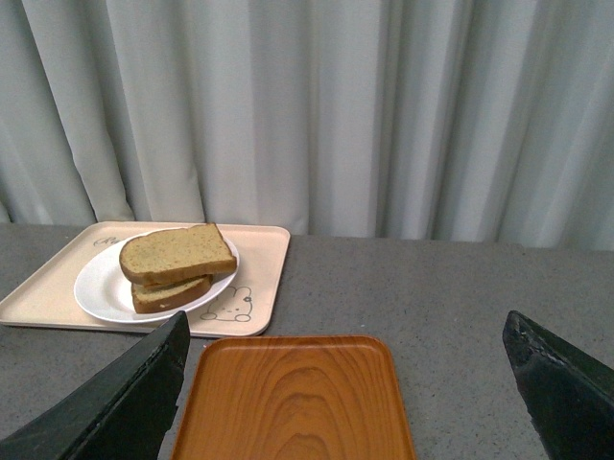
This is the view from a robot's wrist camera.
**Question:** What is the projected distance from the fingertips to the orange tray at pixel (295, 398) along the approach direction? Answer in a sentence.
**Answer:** Counting only the direction the gripper points, the orange tray at pixel (295, 398) is ahead of the jaw tips by 0.183 metres.

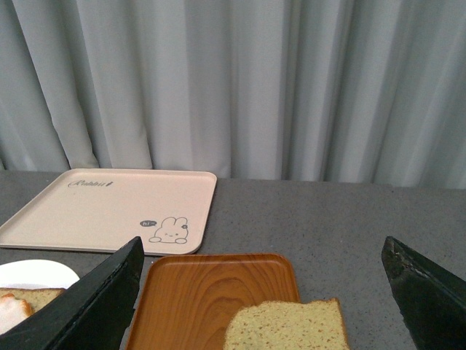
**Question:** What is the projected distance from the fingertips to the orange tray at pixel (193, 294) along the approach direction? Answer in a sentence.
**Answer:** Counting only the direction the gripper points, the orange tray at pixel (193, 294) is ahead of the jaw tips by 0.198 metres.

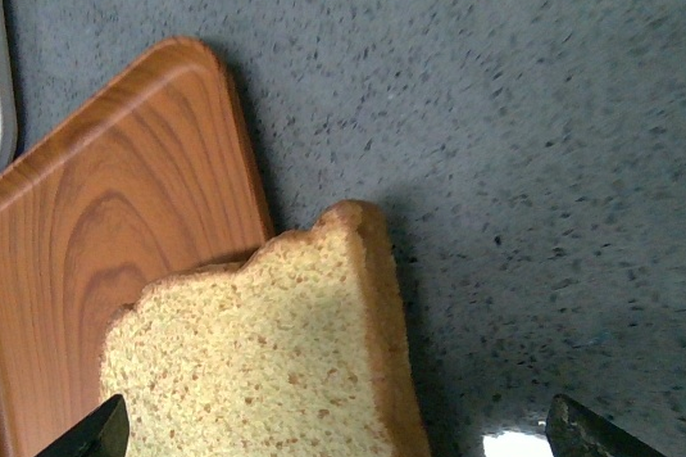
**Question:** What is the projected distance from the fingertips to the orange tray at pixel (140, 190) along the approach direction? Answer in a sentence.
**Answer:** Counting only the direction the gripper points, the orange tray at pixel (140, 190) is ahead of the jaw tips by 0.138 metres.

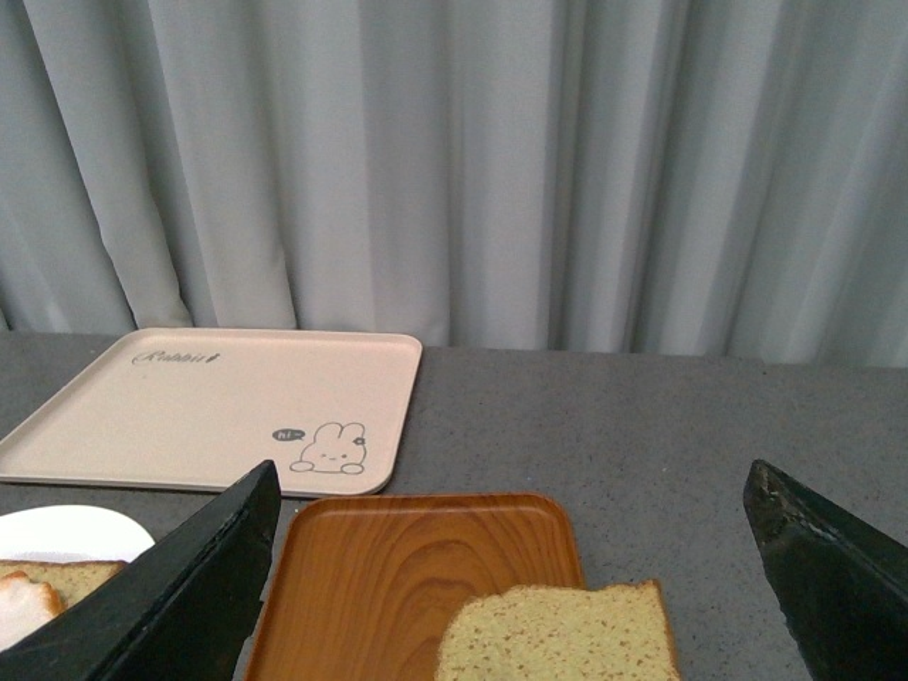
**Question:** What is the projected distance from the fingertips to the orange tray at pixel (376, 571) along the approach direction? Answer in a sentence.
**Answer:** Counting only the direction the gripper points, the orange tray at pixel (376, 571) is ahead of the jaw tips by 0.200 metres.

